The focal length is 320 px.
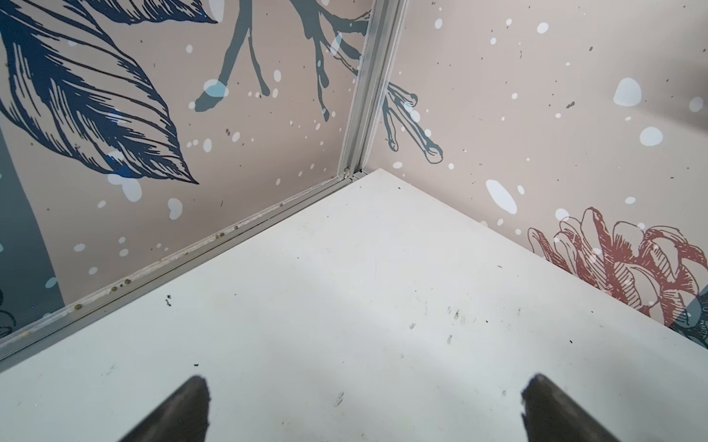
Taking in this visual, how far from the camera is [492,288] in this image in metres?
0.415

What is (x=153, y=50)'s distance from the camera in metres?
0.283

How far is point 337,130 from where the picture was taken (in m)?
0.578

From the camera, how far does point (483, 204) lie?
55.0 cm

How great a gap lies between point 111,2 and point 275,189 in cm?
29.4

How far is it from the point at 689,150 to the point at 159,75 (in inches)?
23.96

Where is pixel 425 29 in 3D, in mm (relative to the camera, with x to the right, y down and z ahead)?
(114, -288, 502)

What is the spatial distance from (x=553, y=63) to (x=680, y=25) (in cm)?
12.9

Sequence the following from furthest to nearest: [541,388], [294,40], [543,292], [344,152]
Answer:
1. [344,152]
2. [543,292]
3. [294,40]
4. [541,388]

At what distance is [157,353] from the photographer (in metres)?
0.263

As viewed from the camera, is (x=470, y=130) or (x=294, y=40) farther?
(x=470, y=130)

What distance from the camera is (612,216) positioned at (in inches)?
17.96

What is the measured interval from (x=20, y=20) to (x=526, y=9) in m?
0.524

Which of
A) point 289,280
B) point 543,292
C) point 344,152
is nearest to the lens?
point 289,280

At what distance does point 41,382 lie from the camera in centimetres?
23.3

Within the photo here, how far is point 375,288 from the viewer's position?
371 mm

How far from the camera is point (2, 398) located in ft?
0.726

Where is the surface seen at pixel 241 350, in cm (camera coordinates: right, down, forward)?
(-9.4, 10.1, 28.0)

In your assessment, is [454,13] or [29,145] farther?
[454,13]

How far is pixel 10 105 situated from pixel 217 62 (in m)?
0.165

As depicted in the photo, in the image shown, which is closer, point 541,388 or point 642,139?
point 541,388

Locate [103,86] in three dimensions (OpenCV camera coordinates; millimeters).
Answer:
(-203, -103, 266)

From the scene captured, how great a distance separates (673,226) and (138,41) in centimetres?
64.7
